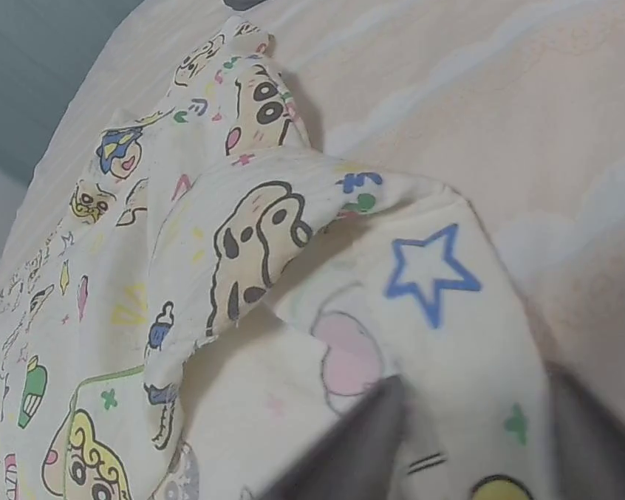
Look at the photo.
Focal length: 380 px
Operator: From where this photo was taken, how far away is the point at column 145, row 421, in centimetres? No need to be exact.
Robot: Close to 14 cm.
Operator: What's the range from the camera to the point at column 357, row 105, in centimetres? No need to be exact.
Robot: 15 cm, roughly.
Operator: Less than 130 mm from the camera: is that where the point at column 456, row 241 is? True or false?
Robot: True
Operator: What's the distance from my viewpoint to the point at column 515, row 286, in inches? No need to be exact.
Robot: Looks like 3 in.
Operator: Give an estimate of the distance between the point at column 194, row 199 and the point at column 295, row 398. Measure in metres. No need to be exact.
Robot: Around 0.08 m, point to point.
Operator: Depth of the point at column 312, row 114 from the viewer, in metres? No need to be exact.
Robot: 0.17 m or so.
